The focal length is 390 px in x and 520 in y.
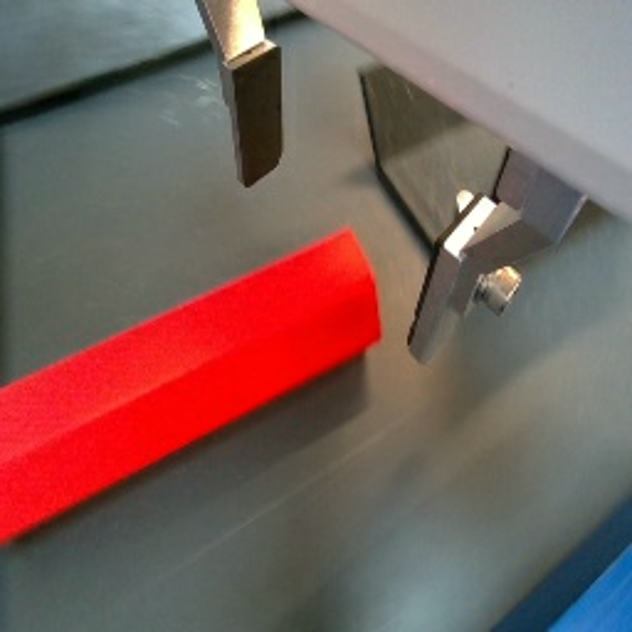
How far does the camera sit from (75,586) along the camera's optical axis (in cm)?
13.4

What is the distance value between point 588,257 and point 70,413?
0.23m

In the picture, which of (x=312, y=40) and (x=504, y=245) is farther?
(x=312, y=40)

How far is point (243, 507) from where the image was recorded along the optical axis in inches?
5.69

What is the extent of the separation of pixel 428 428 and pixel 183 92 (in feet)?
0.76

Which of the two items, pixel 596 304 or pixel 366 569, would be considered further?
pixel 596 304

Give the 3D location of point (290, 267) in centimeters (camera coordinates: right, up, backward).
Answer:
(-0.7, 1.4, -14.7)

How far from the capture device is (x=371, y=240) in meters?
0.20

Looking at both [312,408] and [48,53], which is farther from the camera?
[48,53]

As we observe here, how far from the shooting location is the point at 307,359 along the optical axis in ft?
0.47

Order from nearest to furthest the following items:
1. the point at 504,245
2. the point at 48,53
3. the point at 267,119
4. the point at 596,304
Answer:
1. the point at 504,245
2. the point at 267,119
3. the point at 596,304
4. the point at 48,53

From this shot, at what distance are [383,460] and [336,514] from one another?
24 mm

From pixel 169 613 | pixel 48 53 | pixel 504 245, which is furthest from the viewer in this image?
pixel 48 53

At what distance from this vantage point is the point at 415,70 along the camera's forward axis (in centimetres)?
6.8

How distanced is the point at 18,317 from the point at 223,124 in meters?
0.14

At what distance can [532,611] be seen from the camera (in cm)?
12.7

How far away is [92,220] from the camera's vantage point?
21.3 cm

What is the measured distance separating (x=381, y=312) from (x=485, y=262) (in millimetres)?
89

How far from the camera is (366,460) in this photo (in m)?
0.15

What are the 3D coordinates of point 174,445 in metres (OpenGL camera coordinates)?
(-0.048, -0.034, -0.137)

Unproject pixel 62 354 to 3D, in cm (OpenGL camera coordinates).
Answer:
(-11.2, -1.2, -17.5)

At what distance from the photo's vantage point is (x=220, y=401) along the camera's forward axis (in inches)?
5.41

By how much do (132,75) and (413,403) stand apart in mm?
259
